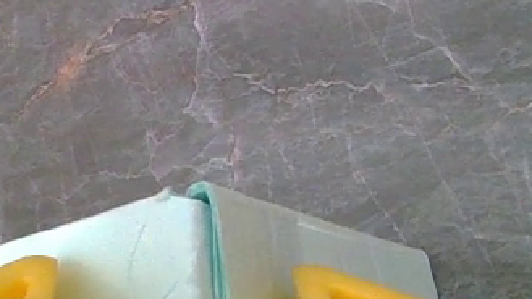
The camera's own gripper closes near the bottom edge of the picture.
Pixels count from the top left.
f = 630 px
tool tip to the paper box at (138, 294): 12 mm.
